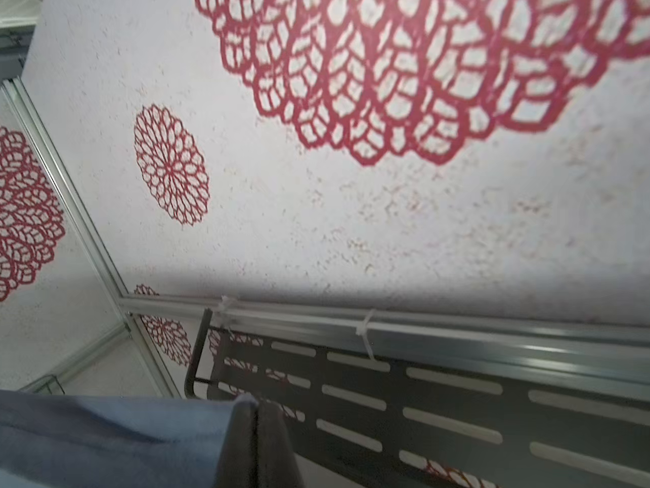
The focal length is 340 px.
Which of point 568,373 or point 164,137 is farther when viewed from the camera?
point 164,137

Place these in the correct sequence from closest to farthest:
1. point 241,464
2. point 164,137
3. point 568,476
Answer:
point 241,464, point 568,476, point 164,137

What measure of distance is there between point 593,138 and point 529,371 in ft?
0.50

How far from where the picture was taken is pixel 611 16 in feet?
0.66

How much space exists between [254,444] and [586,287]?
0.27 m

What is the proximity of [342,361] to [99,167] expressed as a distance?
0.54 meters

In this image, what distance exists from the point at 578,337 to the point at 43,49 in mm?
781

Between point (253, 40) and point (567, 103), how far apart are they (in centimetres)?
23.8

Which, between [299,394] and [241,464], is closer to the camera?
[241,464]

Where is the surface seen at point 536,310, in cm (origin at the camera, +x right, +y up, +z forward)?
(15.3, -4.6, 29.5)

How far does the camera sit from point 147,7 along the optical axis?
0.34m

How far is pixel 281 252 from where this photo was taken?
16.27 inches

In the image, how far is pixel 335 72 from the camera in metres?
0.28

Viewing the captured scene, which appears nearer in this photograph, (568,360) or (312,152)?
(568,360)

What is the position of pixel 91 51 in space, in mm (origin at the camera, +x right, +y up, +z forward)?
(-337, 261, 426)

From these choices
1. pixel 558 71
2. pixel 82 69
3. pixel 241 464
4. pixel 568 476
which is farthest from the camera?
pixel 82 69

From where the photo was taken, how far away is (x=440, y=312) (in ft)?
1.11

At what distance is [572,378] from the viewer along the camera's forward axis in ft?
0.89

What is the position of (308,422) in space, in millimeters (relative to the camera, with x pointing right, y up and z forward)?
(-22, -179, 377)

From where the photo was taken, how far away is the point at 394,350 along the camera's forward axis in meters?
0.34

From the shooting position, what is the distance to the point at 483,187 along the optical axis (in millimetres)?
269

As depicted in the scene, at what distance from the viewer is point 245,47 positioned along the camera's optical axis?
1.009 feet

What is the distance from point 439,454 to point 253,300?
0.937 feet
